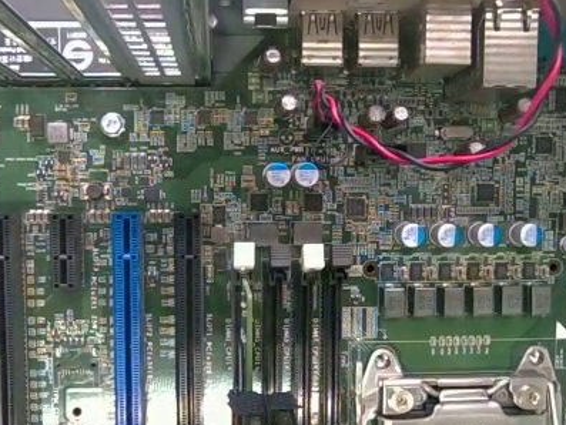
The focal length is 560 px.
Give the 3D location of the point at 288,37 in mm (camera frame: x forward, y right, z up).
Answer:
(184, 2, 56)

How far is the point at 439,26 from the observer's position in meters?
0.171

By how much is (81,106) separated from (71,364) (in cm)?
8.9

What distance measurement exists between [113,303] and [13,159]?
5.9cm

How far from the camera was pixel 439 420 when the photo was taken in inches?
7.65

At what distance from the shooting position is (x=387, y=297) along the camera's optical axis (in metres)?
0.196

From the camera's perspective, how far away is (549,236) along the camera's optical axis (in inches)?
8.12

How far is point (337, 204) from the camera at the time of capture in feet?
0.646

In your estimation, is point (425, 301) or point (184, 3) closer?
point (184, 3)

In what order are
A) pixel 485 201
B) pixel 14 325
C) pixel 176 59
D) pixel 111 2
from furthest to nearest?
pixel 485 201 → pixel 14 325 → pixel 176 59 → pixel 111 2

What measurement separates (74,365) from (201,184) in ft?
0.251

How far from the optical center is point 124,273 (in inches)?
7.16

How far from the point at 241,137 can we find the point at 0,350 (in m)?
0.109

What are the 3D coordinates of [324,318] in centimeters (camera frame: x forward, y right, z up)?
(19.5, 1.4, -3.7)

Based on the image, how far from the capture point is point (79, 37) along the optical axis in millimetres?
139

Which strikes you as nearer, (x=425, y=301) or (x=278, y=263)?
(x=278, y=263)

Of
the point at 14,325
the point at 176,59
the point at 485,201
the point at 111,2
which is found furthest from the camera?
the point at 485,201

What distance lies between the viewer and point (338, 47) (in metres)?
0.180

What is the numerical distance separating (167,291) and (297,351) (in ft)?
0.163

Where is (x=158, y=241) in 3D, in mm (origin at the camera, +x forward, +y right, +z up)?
(190, -43, -10)

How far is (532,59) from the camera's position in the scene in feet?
0.568

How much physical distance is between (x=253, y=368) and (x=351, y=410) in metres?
0.038

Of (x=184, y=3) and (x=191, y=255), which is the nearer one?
(x=184, y=3)
